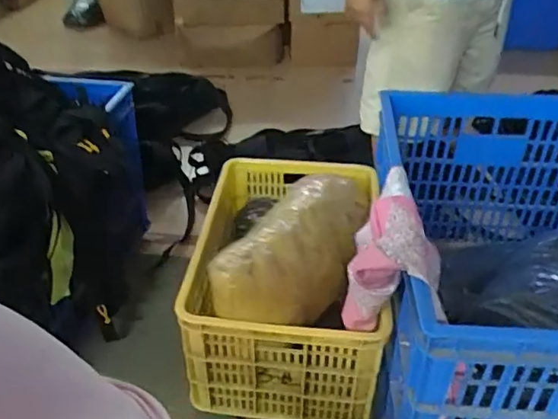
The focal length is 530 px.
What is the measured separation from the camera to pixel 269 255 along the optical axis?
105.5 cm

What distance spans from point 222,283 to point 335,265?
0.259 metres

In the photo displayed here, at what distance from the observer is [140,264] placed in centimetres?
155.9

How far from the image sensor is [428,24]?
1.377 m

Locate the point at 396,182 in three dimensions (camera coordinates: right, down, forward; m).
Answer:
(0.233, -0.054, 1.057)

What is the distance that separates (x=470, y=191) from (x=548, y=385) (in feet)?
2.807

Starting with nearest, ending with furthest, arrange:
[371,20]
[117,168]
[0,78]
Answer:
[0,78]
[117,168]
[371,20]

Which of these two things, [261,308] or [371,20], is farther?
[371,20]

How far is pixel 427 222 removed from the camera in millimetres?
1662

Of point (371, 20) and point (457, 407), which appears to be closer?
point (457, 407)

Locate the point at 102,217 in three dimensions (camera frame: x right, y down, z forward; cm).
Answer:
(-40.8, 1.9, 120.8)

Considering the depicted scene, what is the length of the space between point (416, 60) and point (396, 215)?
680 mm

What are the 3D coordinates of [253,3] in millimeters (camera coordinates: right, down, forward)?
(-124, -982, 2501)

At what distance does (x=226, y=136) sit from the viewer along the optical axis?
6.823ft

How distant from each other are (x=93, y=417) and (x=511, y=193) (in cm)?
157.2

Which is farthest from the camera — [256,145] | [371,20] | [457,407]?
[256,145]

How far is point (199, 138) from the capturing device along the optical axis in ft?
7.031

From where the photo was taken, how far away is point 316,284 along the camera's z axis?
1092 mm

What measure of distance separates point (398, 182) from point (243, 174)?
55.8 centimetres

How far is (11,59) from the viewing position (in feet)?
3.478

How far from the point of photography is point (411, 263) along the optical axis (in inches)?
33.96

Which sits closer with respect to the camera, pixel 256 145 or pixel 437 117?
pixel 437 117

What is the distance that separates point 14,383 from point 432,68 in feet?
4.957
